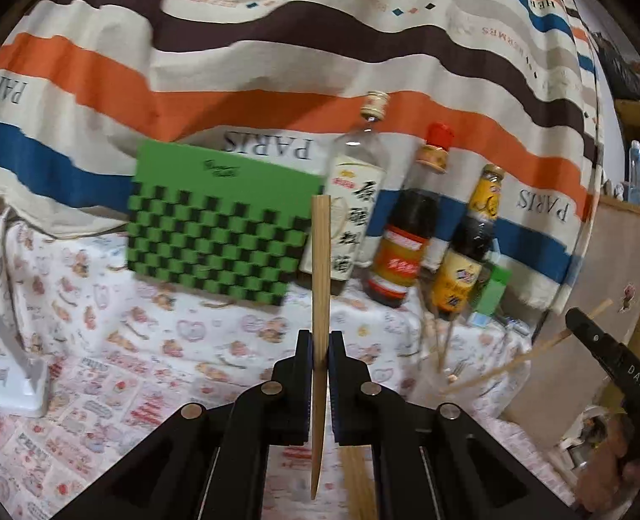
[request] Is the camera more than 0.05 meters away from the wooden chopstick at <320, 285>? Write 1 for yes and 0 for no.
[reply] 1
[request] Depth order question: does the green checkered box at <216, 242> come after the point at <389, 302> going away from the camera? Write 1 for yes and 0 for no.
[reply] 0
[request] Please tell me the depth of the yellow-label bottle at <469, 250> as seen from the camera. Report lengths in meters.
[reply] 0.326 meters
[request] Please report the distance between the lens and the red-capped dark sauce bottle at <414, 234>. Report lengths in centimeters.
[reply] 31.4 centimeters
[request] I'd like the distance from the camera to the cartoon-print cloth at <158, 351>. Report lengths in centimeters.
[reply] 27.1 centimeters
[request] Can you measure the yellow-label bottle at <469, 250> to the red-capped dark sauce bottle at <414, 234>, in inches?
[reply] 3.8 inches
